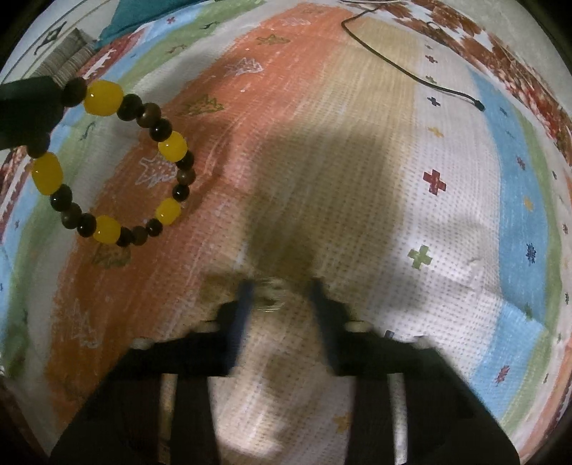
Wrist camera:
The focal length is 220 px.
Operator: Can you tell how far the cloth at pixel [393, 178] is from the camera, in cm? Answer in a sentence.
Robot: In this image, the depth of the cloth at pixel [393, 178] is roughly 12.9 centimeters.
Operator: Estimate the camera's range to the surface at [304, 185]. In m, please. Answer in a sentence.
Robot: The range from the camera to the surface at [304, 185] is 0.130 meters.
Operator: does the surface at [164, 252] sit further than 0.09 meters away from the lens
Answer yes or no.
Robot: Yes
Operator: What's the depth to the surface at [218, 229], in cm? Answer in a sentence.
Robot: The surface at [218, 229] lies at roughly 12.4 centimeters from the camera.
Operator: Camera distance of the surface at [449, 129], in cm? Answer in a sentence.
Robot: The surface at [449, 129] appears at a camera distance of 14.3 centimeters.
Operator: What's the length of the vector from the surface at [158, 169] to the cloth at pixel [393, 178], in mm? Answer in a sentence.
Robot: The segment joining the surface at [158, 169] and the cloth at pixel [393, 178] has a length of 163 millimeters.
